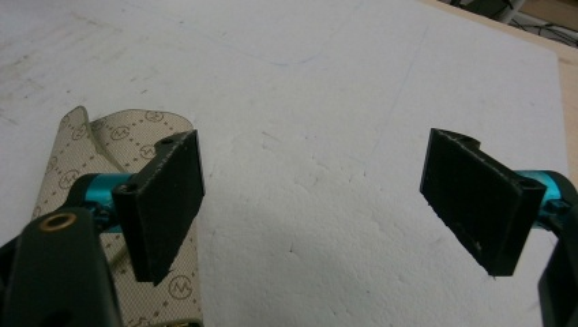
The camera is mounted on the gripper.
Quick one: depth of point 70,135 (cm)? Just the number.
12.9

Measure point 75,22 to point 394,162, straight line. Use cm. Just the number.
25.8

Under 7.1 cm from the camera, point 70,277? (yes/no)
Yes

